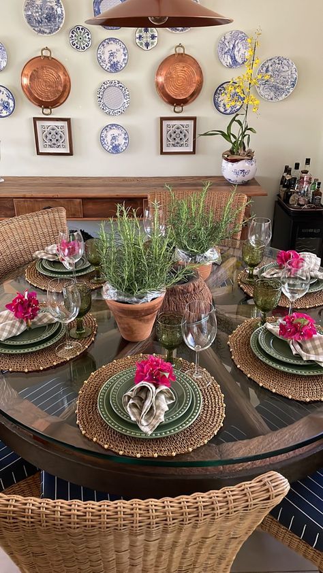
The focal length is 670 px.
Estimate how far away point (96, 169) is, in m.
3.889
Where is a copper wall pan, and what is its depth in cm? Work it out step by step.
Location: (179, 79)
Opposite edges: (176, 113), (181, 44)
Span in the image = √((181 - 176)² + (113 - 44)²) = 69 px
True span ≈ 37.1 cm
Distance = focal length × true span / span in the image = 670 × 37.1 / 69 = 360.2 cm
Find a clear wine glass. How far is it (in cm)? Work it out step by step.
Location: (64, 312)
Opposite edges: (60, 278), (69, 357)
Span in the image = √((69 - 60)² + (357 - 278)²) = 80 px
True span ≈ 22.9 cm
Distance = focal length × true span / span in the image = 670 × 22.9 / 80 = 191.8 cm
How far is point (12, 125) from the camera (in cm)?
374.6
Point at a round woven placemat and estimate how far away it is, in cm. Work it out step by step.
Location: (146, 445)
Opposite edges: (76, 411), (222, 422)
Span in the image = √((222 - 76)² + (422 - 411)²) = 146 px
True span ≈ 36.1 cm
Distance = focal length × true span / span in the image = 670 × 36.1 / 146 = 165.7 cm
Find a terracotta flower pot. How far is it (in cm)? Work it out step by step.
Location: (135, 318)
Opposite edges: (116, 320), (156, 315)
Span in the image = √((156 - 116)² + (320 - 315)²) = 40 px
True span ≈ 11.6 cm
Distance = focal length × true span / span in the image = 670 × 11.6 / 40 = 194.3 cm
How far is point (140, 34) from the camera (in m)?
3.529
